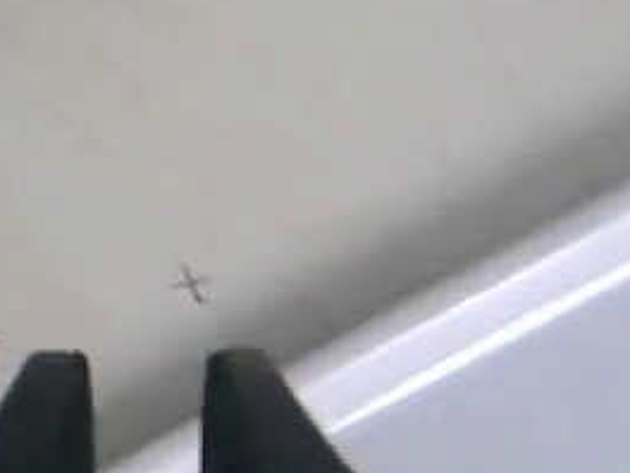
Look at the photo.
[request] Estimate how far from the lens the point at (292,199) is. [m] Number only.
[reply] 0.281
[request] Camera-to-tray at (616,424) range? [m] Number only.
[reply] 0.272
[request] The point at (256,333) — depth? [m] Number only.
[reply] 0.280
